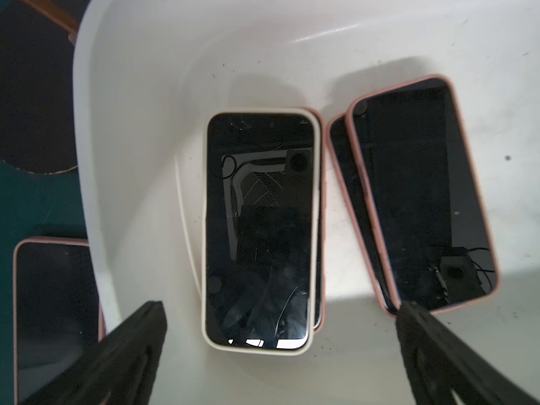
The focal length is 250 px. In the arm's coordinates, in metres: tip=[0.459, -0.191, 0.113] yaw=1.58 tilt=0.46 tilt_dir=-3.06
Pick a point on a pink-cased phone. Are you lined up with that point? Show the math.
Pink-cased phone: at (386, 269)
Where the gripper would land: (285, 261)
Offset right in the picture ≈ 0.069 m
Offset up in the picture ≈ -0.008 m
Picture right, in the arm's axes = (cos(yaw), sin(yaw)) = (cos(1.58), sin(1.58)) = (-0.009, 1.000)
Picture up, in the arm's axes = (-sin(yaw), cos(yaw)) = (-1.000, -0.009)
Move = offset right × picture right + offset up × picture up = 0.069 × (-0.009, 1.000) + (-0.008) × (-1.000, -0.009) = (0.007, 0.069) m
Target = tip + move = (0.459, -0.191) + (0.007, 0.069) = (0.466, -0.122) m
Length of the move = √(0.007² + 0.069²) = 0.069 m
Lined up (within 0.02 m)? 0.069 ≥ 0.02, so no
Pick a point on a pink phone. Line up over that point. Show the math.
Pink phone: at (403, 124)
Where the gripper would land: (285, 261)
Offset right in the picture ≈ 0.079 m
Offset up in the picture ≈ 0.083 m
Picture right, in the arm's axes = (cos(yaw), sin(yaw)) = (cos(1.58), sin(1.58)) = (-0.009, 1.000)
Picture up, in the arm's axes = (-sin(yaw), cos(yaw)) = (-1.000, -0.009)
Move = offset right × picture right + offset up × picture up = 0.079 × (-0.009, 1.000) + 0.083 × (-1.000, -0.009) = (-0.084, 0.078) m
Target = tip + move = (0.459, -0.191) + (-0.084, 0.078) = (0.375, -0.113) m
Length of the move = √((-0.084)² + 0.078²) = 0.115 m
Already lined up (within 0.02 m)? 0.115 ≥ 0.02, so no
